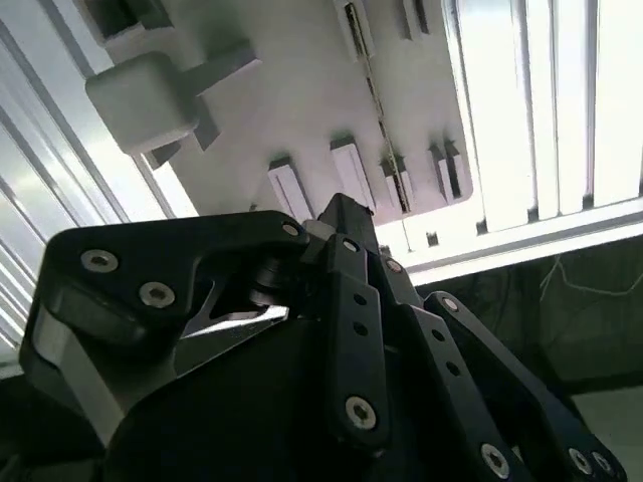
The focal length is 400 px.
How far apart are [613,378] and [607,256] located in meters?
0.61

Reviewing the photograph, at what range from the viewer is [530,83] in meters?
0.26

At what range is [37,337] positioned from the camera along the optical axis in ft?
0.25

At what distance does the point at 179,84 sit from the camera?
5.55 inches

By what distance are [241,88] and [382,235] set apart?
15.6 cm

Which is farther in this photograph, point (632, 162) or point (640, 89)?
point (632, 162)

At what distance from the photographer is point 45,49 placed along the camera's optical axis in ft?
0.86

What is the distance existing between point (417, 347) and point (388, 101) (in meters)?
0.21

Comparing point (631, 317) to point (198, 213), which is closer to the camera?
point (198, 213)

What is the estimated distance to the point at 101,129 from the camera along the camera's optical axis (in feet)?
0.95

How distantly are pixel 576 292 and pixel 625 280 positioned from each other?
0.511 feet

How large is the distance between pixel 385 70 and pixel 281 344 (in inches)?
8.72

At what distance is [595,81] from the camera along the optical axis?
0.26 metres

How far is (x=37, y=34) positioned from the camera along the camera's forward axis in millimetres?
259

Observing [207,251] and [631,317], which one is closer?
[207,251]

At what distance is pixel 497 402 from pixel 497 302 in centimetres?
141.0

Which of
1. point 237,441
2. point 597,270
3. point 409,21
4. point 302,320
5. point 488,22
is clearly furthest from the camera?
point 597,270

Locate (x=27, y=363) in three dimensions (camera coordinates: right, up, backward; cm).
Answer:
(-6.1, -2.6, -8.2)

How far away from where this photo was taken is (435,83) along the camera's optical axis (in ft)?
0.85

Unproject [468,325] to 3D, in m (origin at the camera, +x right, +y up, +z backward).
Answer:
(0.043, -0.026, -0.115)

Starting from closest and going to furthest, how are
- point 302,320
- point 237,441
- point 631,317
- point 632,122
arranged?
point 237,441 < point 302,320 < point 632,122 < point 631,317

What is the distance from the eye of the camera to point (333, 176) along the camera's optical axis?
0.962ft

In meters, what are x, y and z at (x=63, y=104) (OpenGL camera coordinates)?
(-0.184, 0.095, -0.282)
